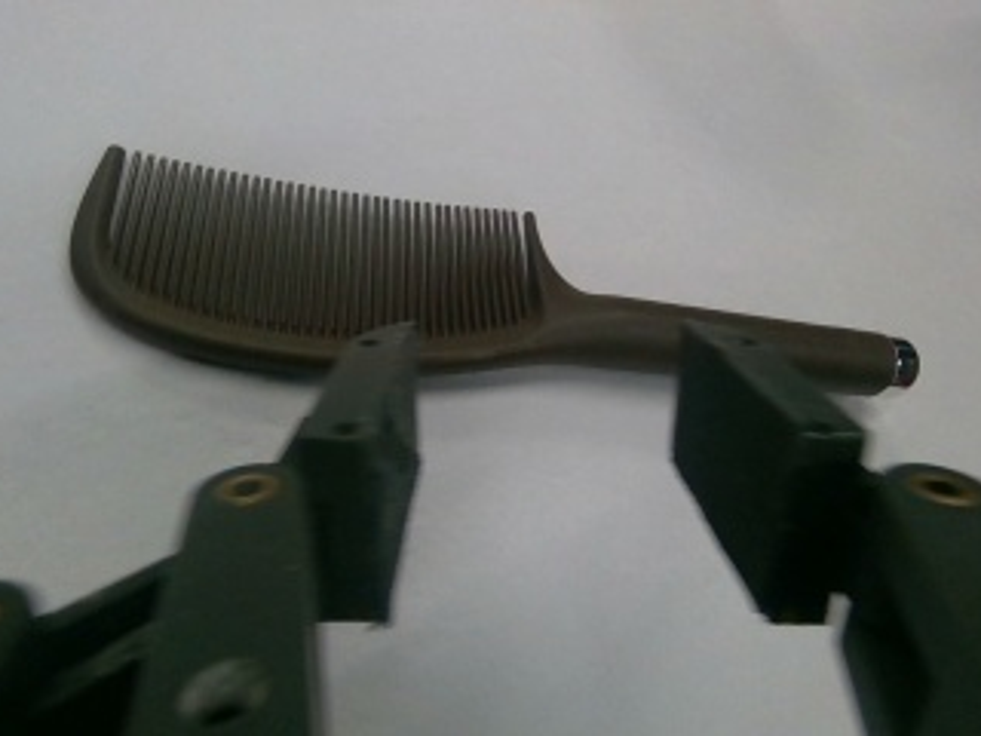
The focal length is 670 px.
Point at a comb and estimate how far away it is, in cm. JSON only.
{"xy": [323, 268], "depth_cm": 15.9}
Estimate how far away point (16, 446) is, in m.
0.121
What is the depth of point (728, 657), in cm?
15.4
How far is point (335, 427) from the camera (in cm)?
7.5
